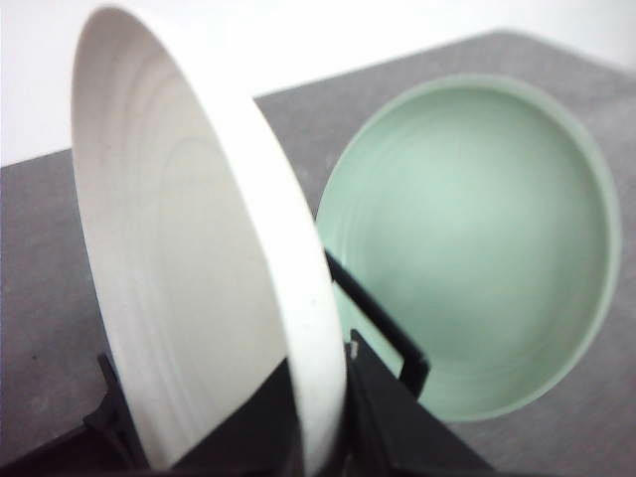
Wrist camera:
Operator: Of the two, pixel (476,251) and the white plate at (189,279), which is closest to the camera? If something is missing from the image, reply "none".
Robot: the white plate at (189,279)
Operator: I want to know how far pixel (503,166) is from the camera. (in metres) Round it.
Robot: 0.27 m
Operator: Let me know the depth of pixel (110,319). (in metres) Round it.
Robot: 0.25 m
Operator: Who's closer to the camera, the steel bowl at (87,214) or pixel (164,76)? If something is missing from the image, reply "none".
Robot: none
